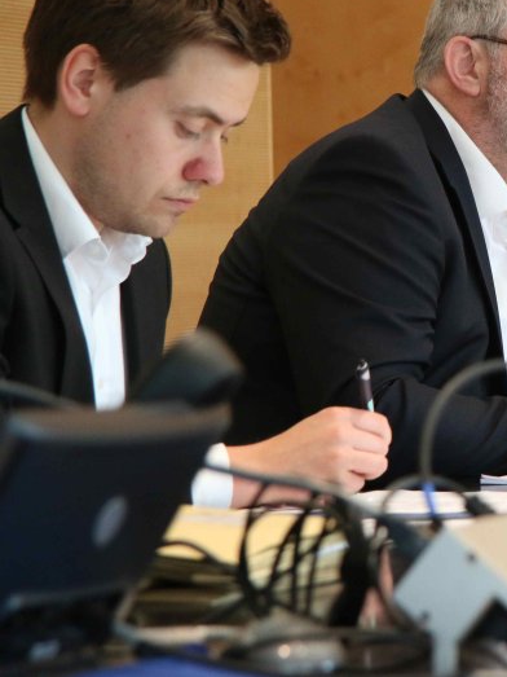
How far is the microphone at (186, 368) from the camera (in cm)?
261.8
